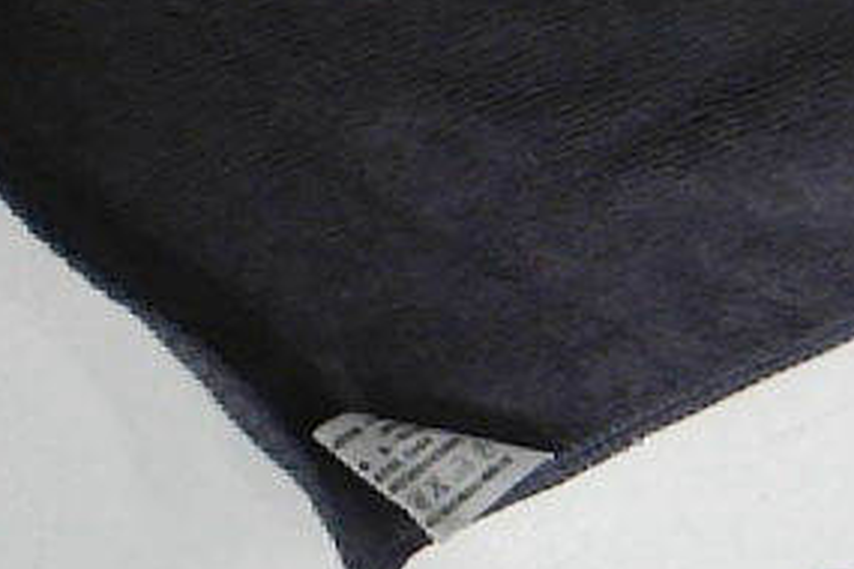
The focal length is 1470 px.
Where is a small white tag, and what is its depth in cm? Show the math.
Location: (441, 474)
Opposite edges: (416, 521), (435, 430)
Size in pixels = √((435 - 416)² + (521 - 430)²) = 93 px
True size ≈ 1.5 cm
Distance = focal length × true size / size in pixels = 1470 × 1.5 / 93 = 23.7 cm
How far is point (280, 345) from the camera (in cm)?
22.3
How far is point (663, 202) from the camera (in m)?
0.221
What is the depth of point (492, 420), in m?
0.234
